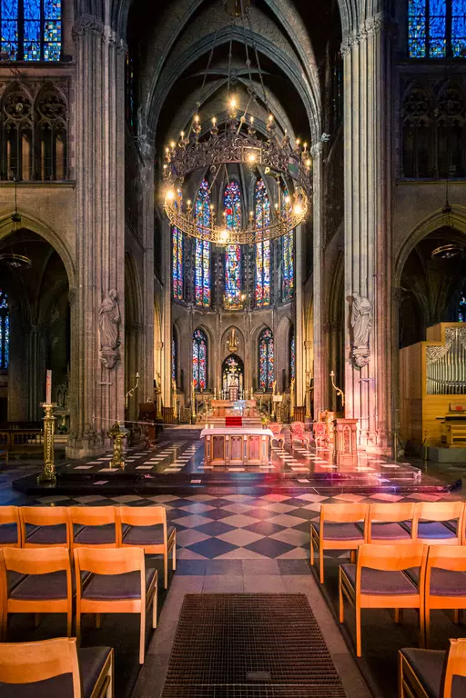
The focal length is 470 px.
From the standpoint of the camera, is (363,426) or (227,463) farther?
(363,426)

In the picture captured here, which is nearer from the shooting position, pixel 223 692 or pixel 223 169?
pixel 223 692

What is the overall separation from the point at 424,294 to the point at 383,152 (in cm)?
928

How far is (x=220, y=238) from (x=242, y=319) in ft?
69.3

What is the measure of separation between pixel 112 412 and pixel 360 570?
12.4 m

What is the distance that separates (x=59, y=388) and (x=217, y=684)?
22871mm

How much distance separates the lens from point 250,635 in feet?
12.1

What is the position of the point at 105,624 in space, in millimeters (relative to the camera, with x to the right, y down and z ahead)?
(-1056, 2282, 3879)

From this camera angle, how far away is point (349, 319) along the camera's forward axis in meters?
15.2

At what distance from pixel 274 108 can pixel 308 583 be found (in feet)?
95.0

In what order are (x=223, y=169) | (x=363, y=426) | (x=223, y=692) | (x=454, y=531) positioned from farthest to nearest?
(x=223, y=169) > (x=363, y=426) > (x=454, y=531) > (x=223, y=692)

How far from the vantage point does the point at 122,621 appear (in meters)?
3.96

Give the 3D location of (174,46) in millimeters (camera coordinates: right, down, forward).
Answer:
(-2936, -15134, 23484)

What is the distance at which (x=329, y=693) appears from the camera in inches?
117

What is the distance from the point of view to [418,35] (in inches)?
635

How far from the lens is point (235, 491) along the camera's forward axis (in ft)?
30.1

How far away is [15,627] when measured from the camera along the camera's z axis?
3.79m

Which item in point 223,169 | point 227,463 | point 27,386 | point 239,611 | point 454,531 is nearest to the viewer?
point 239,611

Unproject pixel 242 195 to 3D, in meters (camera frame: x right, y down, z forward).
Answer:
(0.75, -12.06, 36.94)

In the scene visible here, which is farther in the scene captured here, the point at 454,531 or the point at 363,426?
the point at 363,426

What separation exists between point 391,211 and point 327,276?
698 cm

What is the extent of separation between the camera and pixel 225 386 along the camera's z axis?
119ft

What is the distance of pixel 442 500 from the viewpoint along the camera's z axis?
27.5 feet
